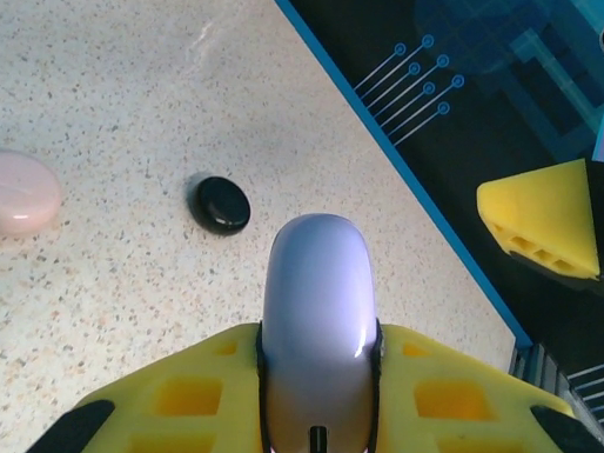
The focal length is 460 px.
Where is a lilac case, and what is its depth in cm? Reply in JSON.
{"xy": [316, 292], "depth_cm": 7.6}
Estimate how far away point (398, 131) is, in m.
0.714
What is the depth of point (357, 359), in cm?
7.2
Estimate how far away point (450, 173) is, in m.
0.689
